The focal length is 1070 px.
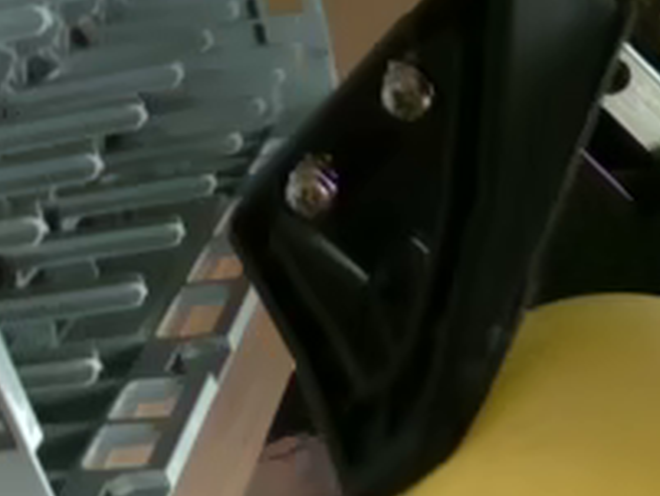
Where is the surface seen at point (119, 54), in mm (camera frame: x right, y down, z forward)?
(-98, -89, 516)

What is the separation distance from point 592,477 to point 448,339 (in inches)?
1.23

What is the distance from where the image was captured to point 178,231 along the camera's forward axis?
46.0cm

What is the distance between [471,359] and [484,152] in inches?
1.20

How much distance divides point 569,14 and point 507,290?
0.043 meters

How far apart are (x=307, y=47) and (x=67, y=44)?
0.202 meters

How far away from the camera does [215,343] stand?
46.3 cm

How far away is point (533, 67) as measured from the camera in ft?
0.430

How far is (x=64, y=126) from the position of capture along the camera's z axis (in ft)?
1.363

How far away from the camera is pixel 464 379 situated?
107 mm

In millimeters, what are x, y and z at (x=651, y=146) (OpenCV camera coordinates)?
(51, -16, 172)

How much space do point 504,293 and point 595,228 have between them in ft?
0.219

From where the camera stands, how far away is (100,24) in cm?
57.2

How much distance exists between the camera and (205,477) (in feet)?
2.179

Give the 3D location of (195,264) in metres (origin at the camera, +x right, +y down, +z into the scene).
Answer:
(-0.061, 0.008, 0.491)

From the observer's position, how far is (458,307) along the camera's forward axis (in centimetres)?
11.3

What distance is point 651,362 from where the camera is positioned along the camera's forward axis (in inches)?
4.15
